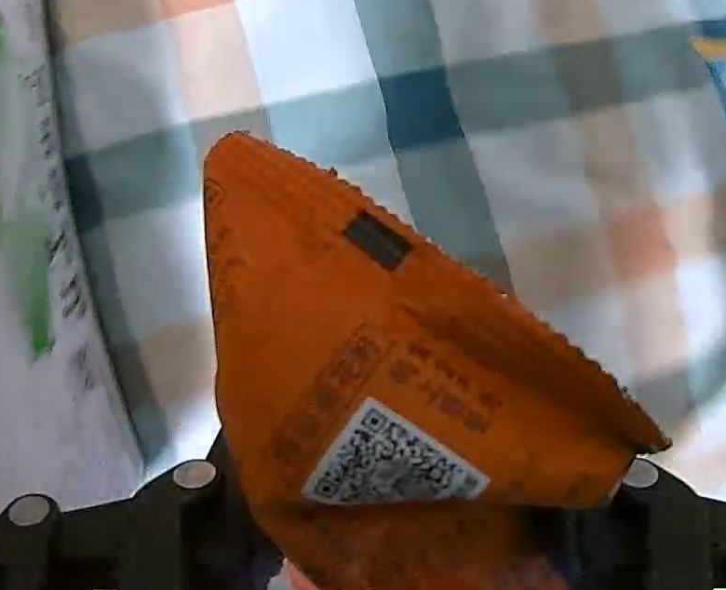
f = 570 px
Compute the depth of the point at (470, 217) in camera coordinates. approx. 174 mm
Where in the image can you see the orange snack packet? (377, 343)
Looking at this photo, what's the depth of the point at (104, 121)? approx. 166 mm
